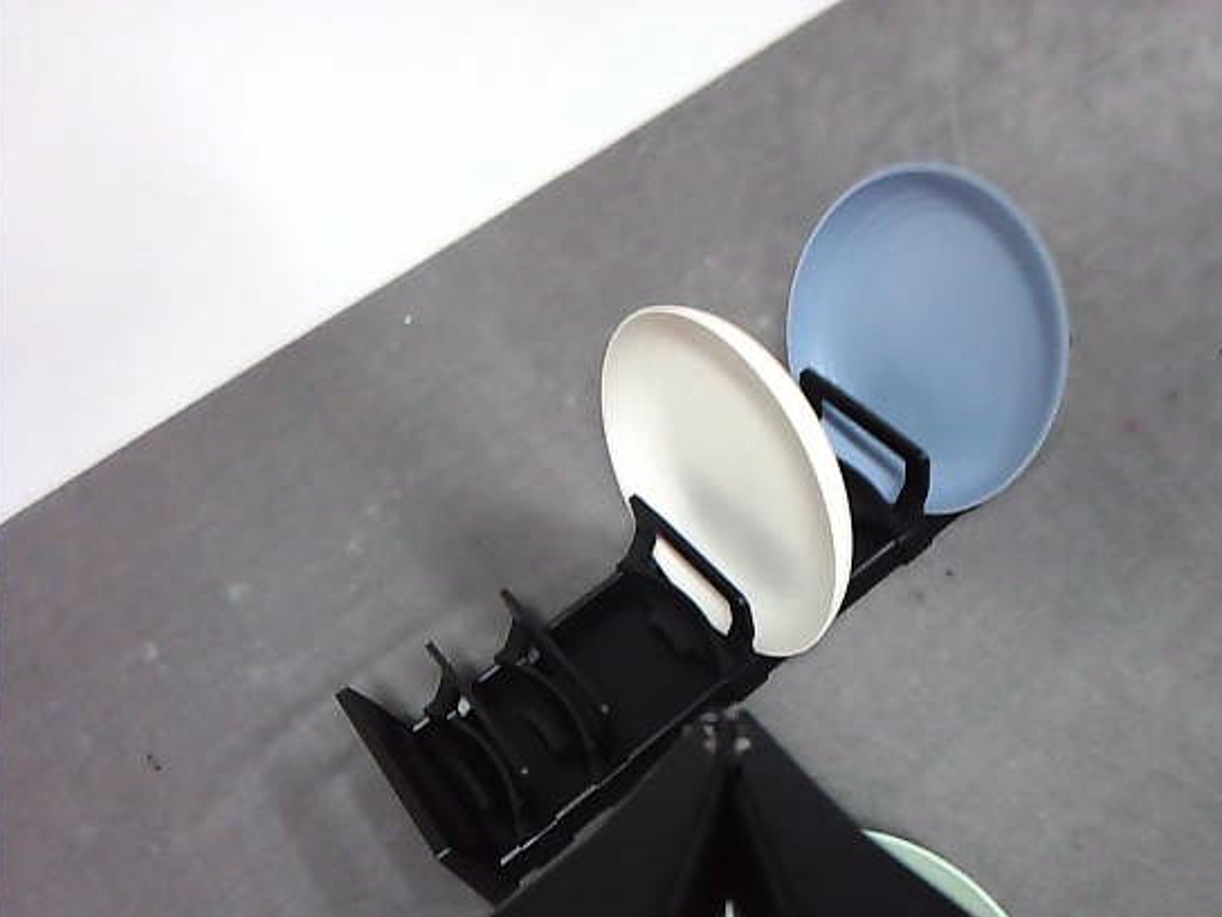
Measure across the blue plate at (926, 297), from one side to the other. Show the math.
True size ~ 14.5 cm
Edge pixels: (862, 401), (1035, 234)
Size in the image = sqrt((1035 - 862)**2 + (401 - 234)**2) = 240 px
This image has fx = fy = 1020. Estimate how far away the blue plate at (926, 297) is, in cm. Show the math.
Distance from the camera = focal length * true size / size in the image = 1020 * 14.5 / 240 = 61.6 cm
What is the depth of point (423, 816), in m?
0.495
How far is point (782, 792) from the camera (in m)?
0.105
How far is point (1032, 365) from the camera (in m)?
0.549
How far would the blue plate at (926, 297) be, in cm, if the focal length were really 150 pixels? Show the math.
Distance from the camera = focal length * true size / size in the image = 150 * 14.5 / 240 = 9.1 cm
